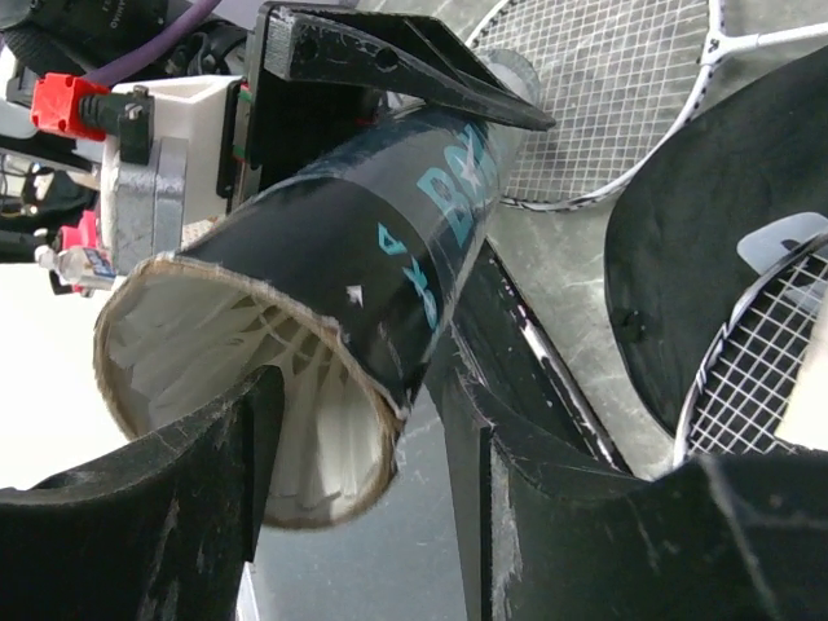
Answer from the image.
Suppose someone pokes the black cover near (761, 162) so it slides left in the picture; does it go away from the centre or toward the centre of the frame?
Options: away from the centre | toward the centre
Answer: toward the centre
To turn away from the white-framed racket near (624, 54), should the wrist camera pan right or left?
Options: left | right
Answer: left
If the black cover near (761, 162) were shoved to the right across the picture, would it head toward the edge or the middle?
Options: the edge | the middle
Answer: the edge
